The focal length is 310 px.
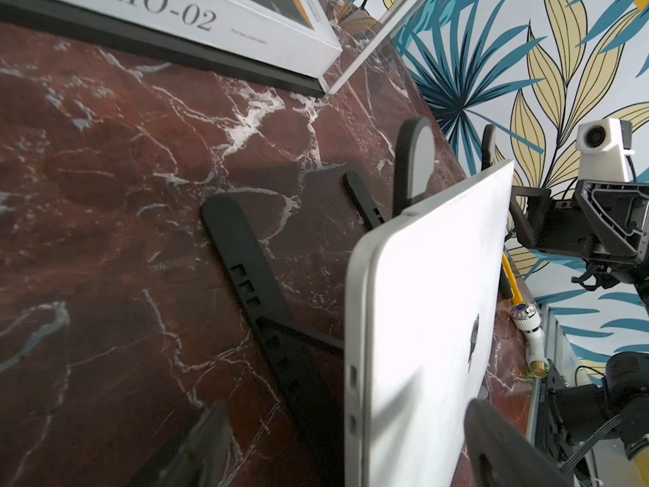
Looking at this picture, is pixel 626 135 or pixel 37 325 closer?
pixel 37 325

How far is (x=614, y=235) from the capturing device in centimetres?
26.2

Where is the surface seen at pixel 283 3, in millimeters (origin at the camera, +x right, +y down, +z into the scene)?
(-36, -203, 280)

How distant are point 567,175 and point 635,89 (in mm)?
167

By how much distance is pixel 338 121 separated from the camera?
37.7 cm

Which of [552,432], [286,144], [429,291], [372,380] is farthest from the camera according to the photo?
[552,432]

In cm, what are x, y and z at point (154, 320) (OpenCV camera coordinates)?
(-8.4, 3.6, 16.3)

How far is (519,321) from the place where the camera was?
48.4 cm

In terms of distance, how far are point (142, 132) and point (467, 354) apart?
0.244 m

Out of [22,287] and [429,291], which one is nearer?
[429,291]

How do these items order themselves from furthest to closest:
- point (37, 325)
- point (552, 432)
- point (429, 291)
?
point (552, 432), point (37, 325), point (429, 291)

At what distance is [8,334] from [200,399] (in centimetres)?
7.9

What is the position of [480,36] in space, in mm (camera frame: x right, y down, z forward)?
(346, -428, 659)

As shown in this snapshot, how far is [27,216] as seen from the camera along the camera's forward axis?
0.147m

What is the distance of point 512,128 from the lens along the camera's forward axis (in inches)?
25.82

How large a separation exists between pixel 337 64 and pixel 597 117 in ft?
1.721

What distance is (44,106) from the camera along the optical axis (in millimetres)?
169

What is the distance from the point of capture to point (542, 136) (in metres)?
0.626

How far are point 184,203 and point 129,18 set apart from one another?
0.121 metres

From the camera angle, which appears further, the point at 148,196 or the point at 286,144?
the point at 286,144

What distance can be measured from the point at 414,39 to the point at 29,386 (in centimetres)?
88.1

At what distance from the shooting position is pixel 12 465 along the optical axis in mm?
117

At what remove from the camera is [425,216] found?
95mm
